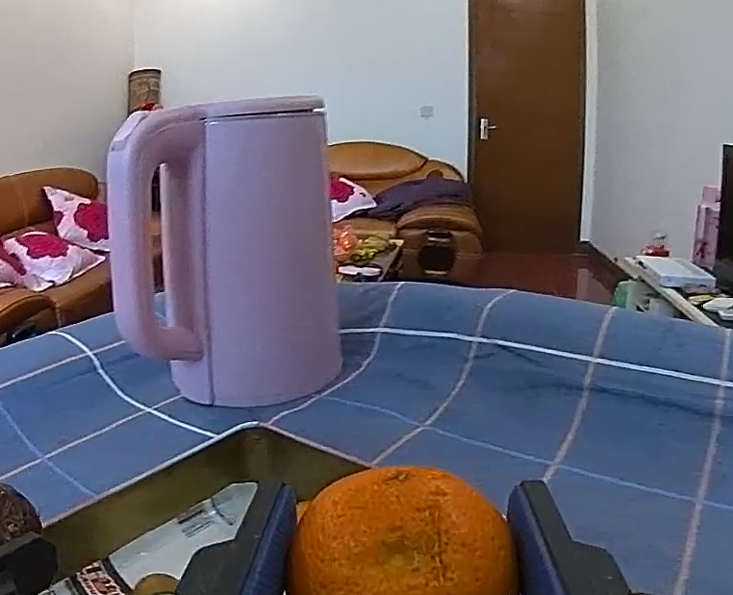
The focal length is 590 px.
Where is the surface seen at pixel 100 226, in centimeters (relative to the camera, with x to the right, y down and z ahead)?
(-139.1, -38.8, 286.3)

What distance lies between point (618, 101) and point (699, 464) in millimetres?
3722

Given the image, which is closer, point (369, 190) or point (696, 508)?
point (696, 508)

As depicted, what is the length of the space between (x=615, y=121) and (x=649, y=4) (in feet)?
3.086

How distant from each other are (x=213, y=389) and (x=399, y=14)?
162.68 inches

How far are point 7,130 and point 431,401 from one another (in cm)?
343.2

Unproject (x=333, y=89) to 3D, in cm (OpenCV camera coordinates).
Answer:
(-25.0, -151.0, 410.9)

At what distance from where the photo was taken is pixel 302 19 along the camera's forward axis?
157.72 inches

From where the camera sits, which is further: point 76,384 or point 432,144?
point 432,144

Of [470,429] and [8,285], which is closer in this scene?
[470,429]

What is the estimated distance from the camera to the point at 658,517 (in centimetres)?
26.4

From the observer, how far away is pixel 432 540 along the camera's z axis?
94mm

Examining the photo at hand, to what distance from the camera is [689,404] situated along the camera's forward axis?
32.2 cm

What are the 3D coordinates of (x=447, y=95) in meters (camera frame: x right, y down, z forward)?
(0.568, -1.457, 4.052)

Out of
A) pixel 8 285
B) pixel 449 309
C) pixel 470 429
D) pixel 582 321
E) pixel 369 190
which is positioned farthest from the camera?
pixel 369 190

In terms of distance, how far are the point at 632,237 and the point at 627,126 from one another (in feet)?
2.324

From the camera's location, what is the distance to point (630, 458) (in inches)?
12.33

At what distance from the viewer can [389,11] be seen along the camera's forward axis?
3.939 meters

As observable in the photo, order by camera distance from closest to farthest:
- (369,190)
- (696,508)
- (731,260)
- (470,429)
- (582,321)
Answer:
(696,508) < (470,429) < (582,321) < (731,260) < (369,190)

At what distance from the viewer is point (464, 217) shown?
3309 mm

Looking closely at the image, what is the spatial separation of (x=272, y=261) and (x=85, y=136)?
3952 millimetres

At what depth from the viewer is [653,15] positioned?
271.6 centimetres

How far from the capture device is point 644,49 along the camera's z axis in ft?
9.529
